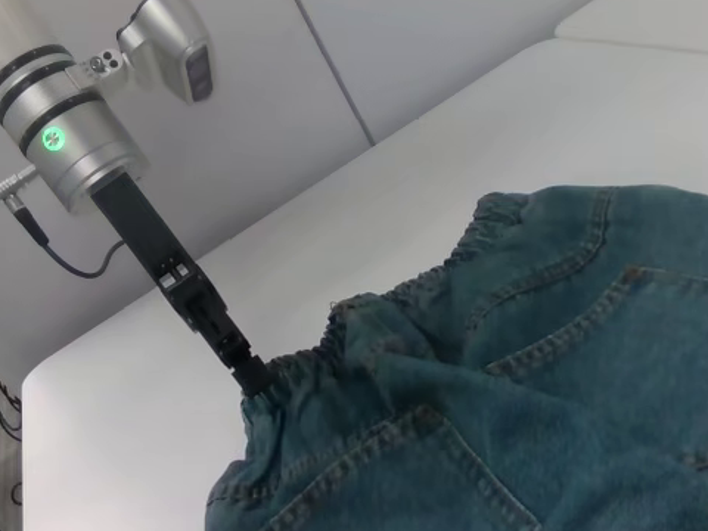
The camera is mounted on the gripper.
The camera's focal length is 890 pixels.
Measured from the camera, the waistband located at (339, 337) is 51 cm away.
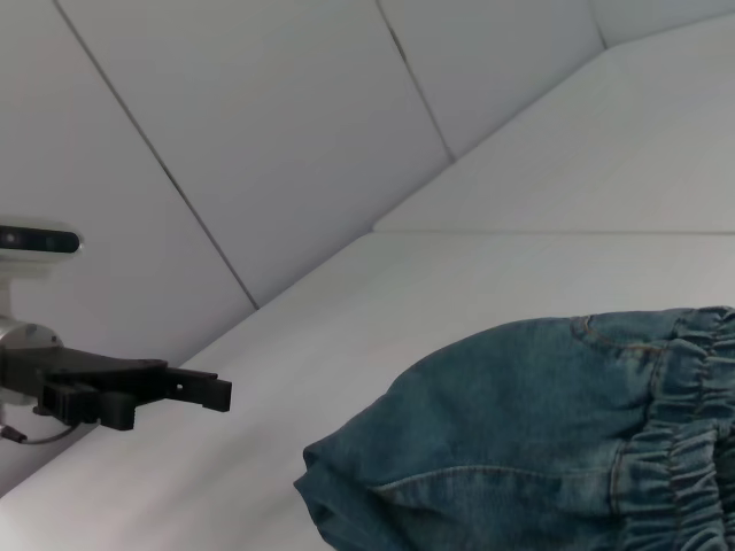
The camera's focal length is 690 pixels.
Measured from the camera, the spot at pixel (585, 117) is 95 cm away.
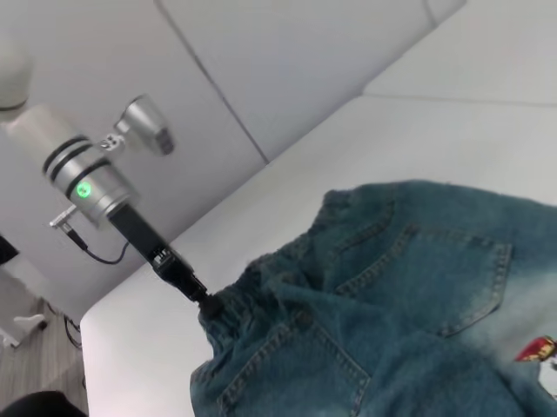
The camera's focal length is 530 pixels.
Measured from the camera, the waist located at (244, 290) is 54 cm away.
